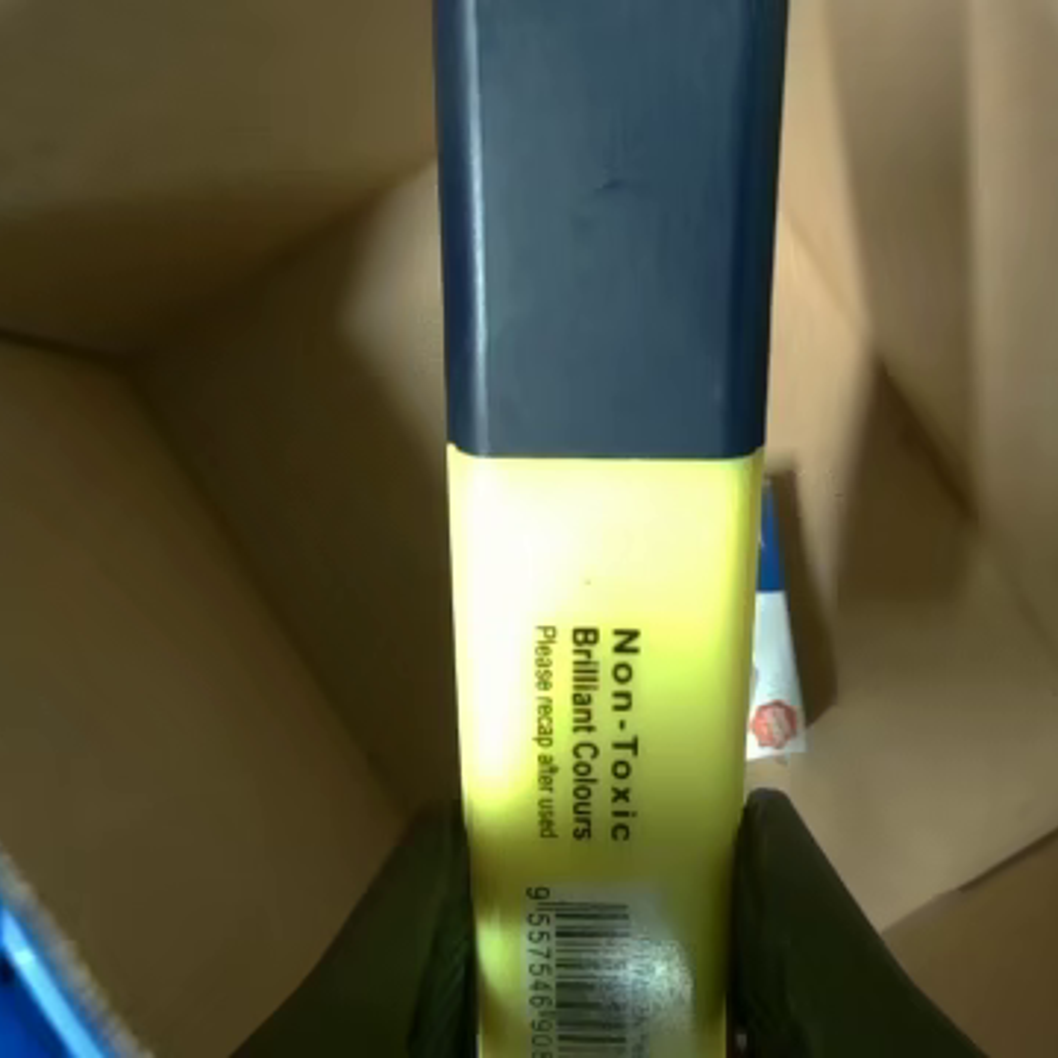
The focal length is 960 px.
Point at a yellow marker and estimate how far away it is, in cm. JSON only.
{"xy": [606, 98], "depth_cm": 5.7}
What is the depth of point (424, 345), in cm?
18.9
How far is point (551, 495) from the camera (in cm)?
6.3
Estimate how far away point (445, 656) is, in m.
0.192
